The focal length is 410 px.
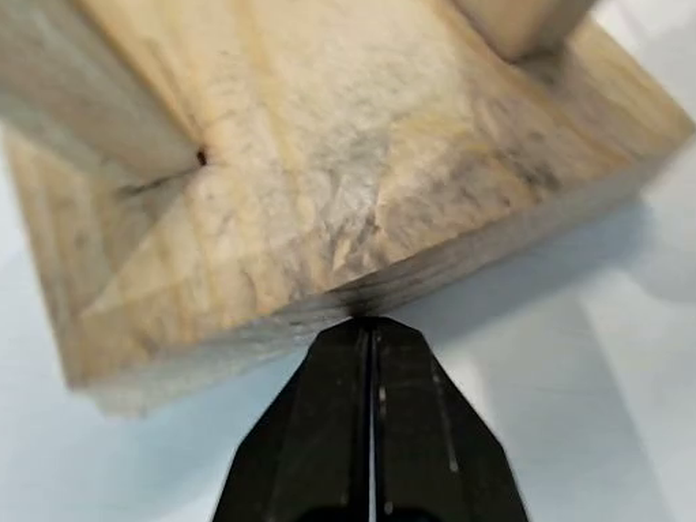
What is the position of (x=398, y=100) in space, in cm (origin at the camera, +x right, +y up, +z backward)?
(1.1, 3.3, -9.0)

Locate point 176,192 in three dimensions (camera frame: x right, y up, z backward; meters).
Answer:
(-0.033, 0.013, -0.083)

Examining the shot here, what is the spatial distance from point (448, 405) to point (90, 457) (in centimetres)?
8.3

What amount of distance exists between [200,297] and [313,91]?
4.9 cm

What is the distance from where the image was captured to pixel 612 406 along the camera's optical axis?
0.094 metres

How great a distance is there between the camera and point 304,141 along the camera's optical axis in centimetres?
8.5

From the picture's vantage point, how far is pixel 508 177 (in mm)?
83

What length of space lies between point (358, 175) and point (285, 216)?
17 mm

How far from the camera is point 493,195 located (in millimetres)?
82

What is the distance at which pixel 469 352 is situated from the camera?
9.8cm

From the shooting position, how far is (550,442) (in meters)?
0.090

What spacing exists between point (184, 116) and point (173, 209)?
0.020 meters

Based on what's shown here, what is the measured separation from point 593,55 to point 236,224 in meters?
0.084

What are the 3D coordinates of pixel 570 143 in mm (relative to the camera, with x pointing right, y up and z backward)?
(45, 24, -85)

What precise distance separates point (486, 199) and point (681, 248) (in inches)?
2.95

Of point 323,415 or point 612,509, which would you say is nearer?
point 323,415

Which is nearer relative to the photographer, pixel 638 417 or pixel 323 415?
pixel 323 415

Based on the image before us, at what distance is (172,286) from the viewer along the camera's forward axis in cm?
7.6

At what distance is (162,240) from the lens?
8.0 cm

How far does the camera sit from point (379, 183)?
0.267 ft

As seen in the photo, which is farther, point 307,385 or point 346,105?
point 346,105
